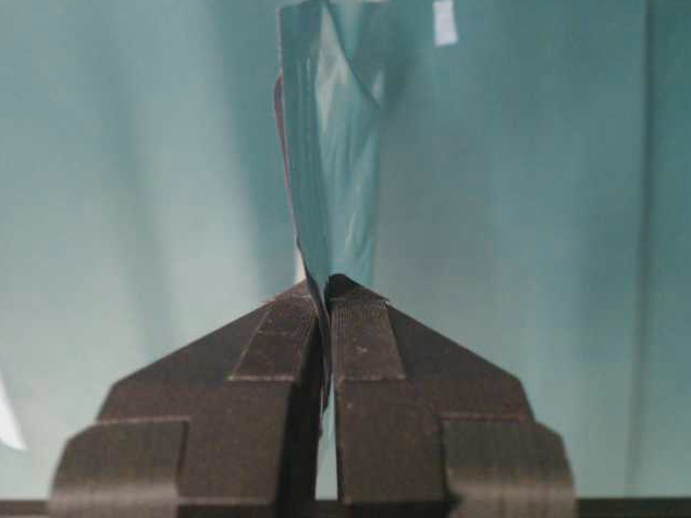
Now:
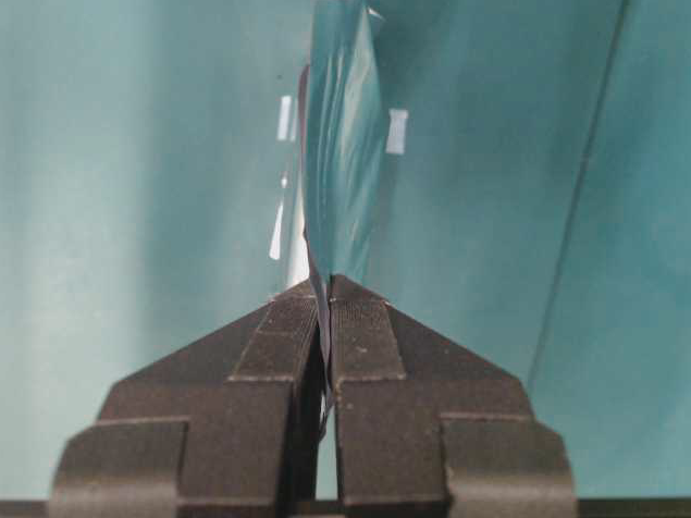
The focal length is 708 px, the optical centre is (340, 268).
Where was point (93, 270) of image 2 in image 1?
[204, 213]
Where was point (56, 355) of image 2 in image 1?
[190, 294]
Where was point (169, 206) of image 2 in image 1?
[254, 142]
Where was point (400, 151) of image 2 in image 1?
[453, 40]
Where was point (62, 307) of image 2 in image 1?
[186, 250]
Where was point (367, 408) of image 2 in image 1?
on the gripper
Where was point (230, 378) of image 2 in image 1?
on the gripper
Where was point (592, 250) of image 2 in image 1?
[676, 105]
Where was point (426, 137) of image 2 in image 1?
[474, 26]
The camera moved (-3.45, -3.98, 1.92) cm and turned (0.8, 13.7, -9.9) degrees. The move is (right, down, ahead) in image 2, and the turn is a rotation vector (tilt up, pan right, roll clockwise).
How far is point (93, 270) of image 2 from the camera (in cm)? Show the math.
In image 1: (204, 213)
Lens distortion: small
Without the rotation = (204, 213) rotated by (-0.8, -13.7, 9.9) degrees = (29, 179)
Shift in y = 179 - 270 = -91 px
Pixels from centre = 179 - 268 = -89 px
Depth = (focal length × move down - pixels from centre × move ahead) / shift = (708 × (-3.98) - (-89) × 1.92) / (-91) = (-2817.84 - (-170.88)) / (-91) = -2646.96 / (-91) = 29.1 cm
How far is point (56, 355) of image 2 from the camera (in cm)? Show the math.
In image 1: (190, 294)
Lens distortion: small
Without the rotation = (190, 294) rotated by (-0.8, -13.7, 9.9) degrees = (-3, 263)
Shift in y = 263 - 355 = -92 px
Pixels from centre = 263 - 268 = -5 px
Depth = (focal length × move down - pixels from centre × move ahead) / shift = (708 × (-3.98) - (-5) × 1.92) / (-92) = (-2817.84 - (-9.6)) / (-92) = -2808.24 / (-92) = 30.5 cm
